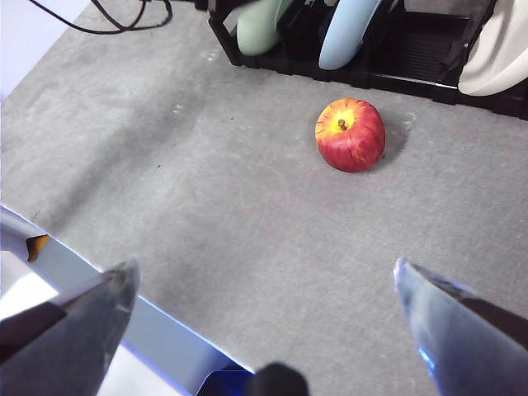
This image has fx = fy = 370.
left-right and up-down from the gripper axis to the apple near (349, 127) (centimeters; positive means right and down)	(+7.8, -0.4)
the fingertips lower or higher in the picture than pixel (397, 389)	higher
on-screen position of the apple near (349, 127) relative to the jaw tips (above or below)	above
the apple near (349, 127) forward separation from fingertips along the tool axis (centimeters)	24.7
